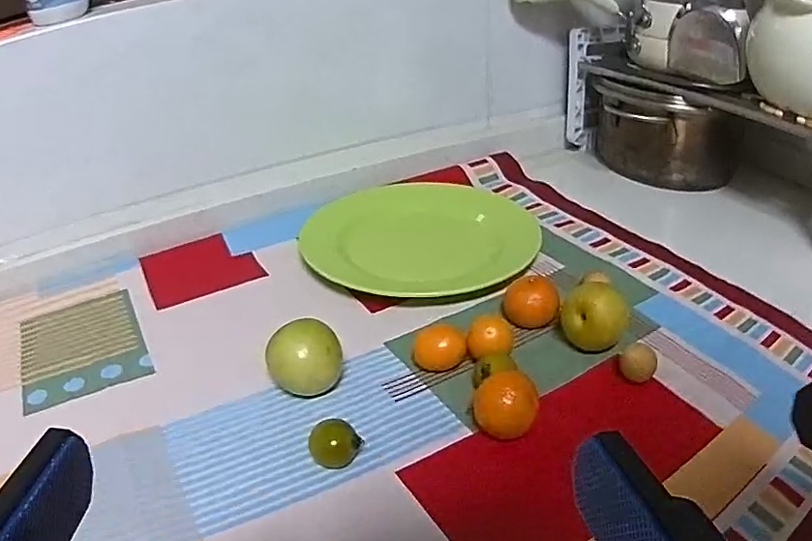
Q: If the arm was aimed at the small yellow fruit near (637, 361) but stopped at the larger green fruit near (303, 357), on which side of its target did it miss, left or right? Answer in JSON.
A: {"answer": "left"}
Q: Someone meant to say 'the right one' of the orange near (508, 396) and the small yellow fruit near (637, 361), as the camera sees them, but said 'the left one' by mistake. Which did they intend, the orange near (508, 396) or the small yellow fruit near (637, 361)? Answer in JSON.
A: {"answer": "the small yellow fruit"}
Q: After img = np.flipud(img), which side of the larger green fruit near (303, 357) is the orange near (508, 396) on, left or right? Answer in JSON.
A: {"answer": "right"}
